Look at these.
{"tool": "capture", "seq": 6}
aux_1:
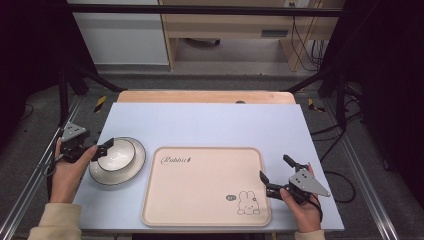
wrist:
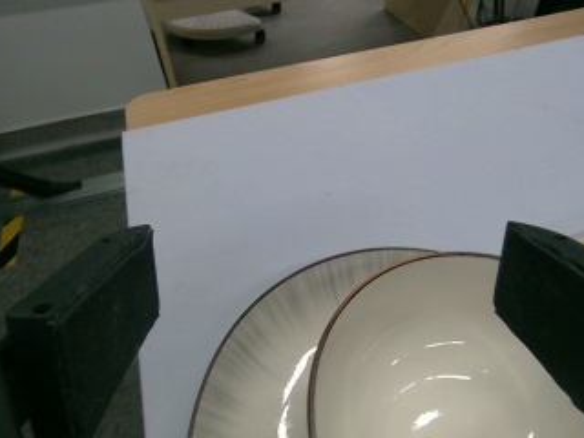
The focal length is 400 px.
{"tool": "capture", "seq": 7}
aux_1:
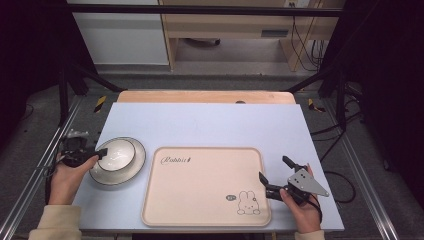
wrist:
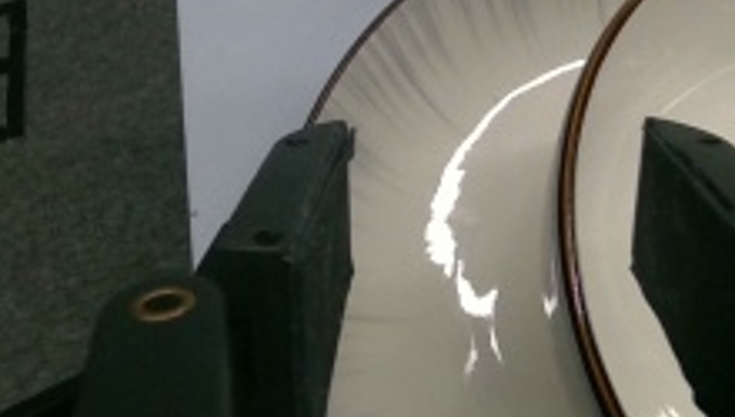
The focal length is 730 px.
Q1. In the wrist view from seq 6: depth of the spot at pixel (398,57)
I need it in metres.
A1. 0.44 metres.

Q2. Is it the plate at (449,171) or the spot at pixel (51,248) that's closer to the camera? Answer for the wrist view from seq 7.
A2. The plate at (449,171).

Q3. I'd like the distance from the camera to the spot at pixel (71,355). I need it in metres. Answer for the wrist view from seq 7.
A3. 0.74 metres.

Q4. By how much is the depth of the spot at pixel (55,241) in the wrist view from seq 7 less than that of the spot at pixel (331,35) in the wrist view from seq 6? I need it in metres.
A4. 0.96 metres.

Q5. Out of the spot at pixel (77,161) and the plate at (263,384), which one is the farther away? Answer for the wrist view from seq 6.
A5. The spot at pixel (77,161).

